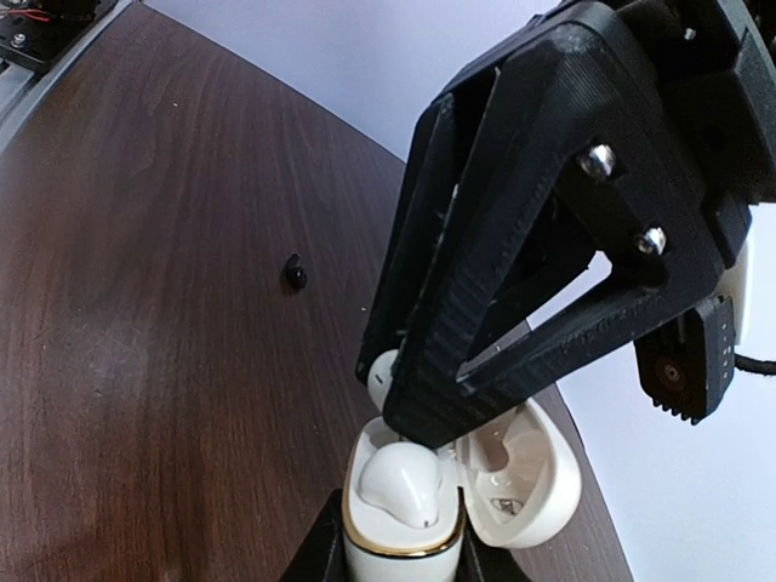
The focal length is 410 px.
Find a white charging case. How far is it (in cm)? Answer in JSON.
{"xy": [400, 534], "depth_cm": 6.7}
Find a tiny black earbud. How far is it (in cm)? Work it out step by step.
Pixel: (295, 274)
Endpoints: (288, 259), (300, 290)
Size in the image = √((300 - 288)² + (290 - 259)²) = 33 px
Real size ≈ 2.5 cm
Depth = focal length × real size / size in the image = 410 × 2.5 / 33 = 31.1 cm
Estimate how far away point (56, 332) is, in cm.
14.2
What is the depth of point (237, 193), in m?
0.30
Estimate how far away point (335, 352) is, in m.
0.28
